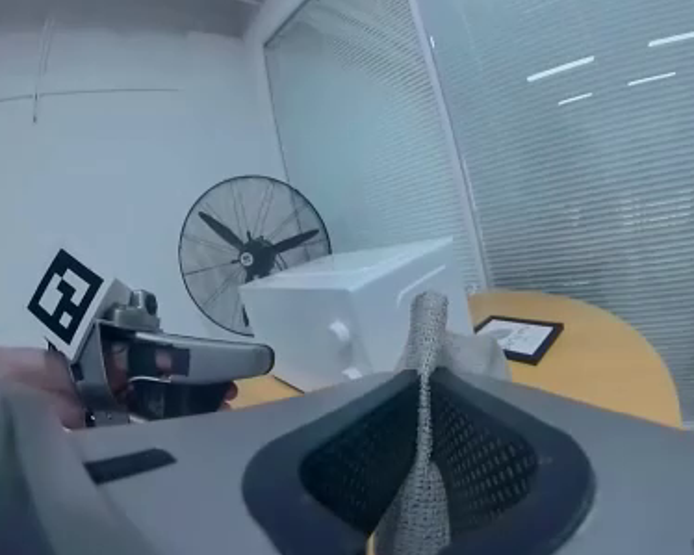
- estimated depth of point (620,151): 493 mm
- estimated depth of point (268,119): 1638 mm
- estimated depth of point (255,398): 689 mm
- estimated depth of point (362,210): 1310 mm
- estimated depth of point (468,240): 965 mm
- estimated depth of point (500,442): 63 mm
